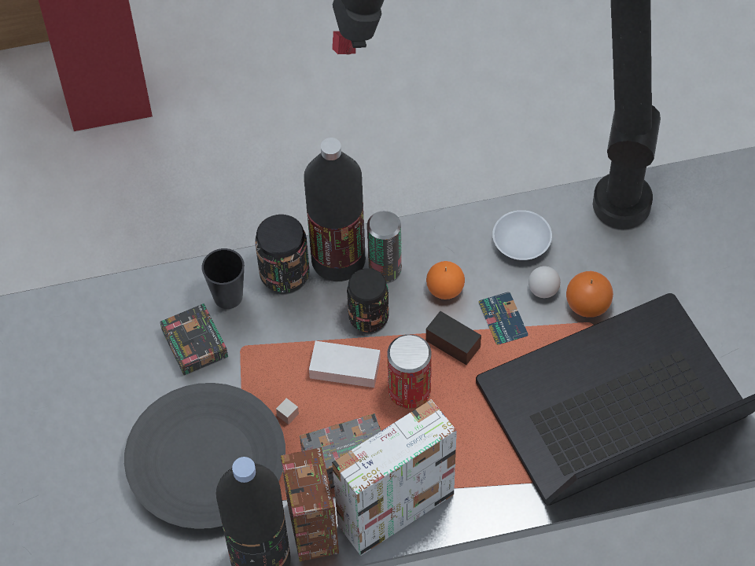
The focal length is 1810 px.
In the actual world, pixel 285,285 is how far from the cup near 224,277 (m)?
0.1 m
Depth comparison between the cup near 224,277 and pixel 102,270: which is farther?
A. pixel 102,270
B. the cup near 224,277
A
Guess how far the box near 395,476 is from the lens.
A. 2.5 m
B. 1.2 m
A
What's the z-distance of the cube near 287,411 from the camera?
A. 2.8 m
B. 9.8 m
C. 5.2 m
D. 18.4 m
A
In this photo, does the bowl near 522,235 lie less than 5 m from the point the shot was taken from?
A. Yes
B. No
A
Distance of pixel 156,434 from the lens?
A. 4.6 m
B. 2.8 m
C. 1.7 m
D. 1.0 m
B
If I'm looking through this camera, how far away is pixel 446,452?
A. 1.4 m
B. 2.6 m
B
camera to pixel 306,463 distance pls
A. 4.0 m
B. 2.6 m
B
